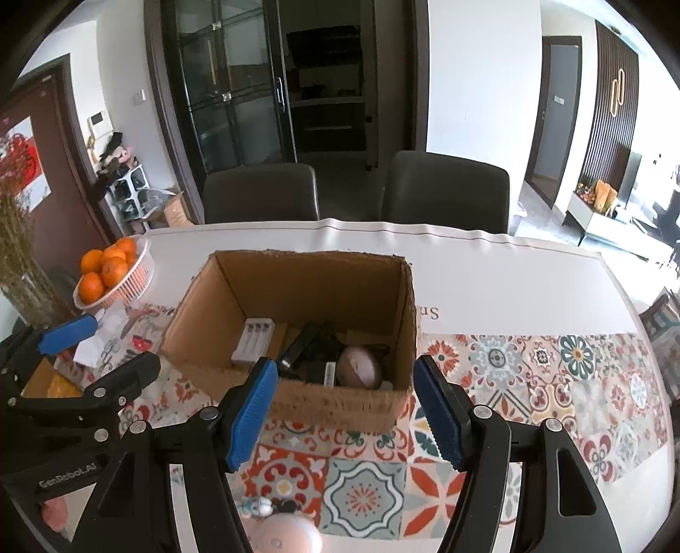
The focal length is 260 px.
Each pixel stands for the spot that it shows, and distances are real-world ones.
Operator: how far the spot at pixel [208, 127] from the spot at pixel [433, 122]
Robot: About 1326 mm.
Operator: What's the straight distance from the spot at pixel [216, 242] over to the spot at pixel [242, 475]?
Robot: About 521 mm.
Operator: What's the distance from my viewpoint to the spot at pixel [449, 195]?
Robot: About 671 mm.
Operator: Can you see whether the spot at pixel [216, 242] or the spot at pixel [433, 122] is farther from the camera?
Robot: The spot at pixel [433, 122].
